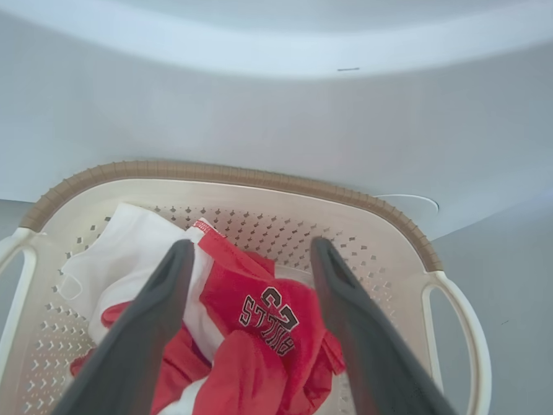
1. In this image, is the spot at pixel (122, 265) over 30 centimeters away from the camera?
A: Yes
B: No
B: No
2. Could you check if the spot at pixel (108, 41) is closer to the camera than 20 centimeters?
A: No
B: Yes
B: Yes
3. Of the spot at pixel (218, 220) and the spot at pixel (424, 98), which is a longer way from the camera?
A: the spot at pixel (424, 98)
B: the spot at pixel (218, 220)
B: the spot at pixel (218, 220)
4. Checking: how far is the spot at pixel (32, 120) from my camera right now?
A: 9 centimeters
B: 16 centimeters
B: 16 centimeters
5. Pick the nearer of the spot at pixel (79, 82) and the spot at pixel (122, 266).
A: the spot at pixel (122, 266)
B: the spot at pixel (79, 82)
B: the spot at pixel (79, 82)
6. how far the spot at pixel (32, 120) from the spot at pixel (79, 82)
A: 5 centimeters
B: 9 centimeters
A: 5 centimeters
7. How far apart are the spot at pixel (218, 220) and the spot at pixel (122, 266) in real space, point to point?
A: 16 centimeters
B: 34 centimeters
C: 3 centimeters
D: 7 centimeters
D: 7 centimeters
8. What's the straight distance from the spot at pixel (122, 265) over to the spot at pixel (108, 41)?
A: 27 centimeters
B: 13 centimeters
B: 13 centimeters
